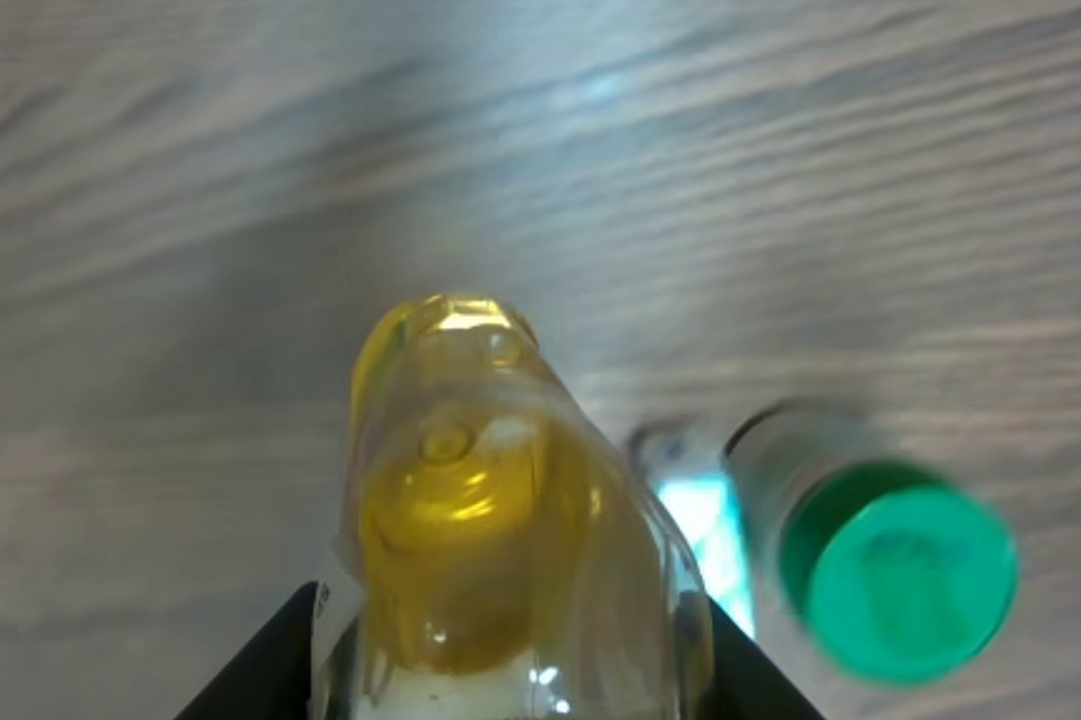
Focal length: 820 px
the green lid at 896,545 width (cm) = 7
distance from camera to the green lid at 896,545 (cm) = 24
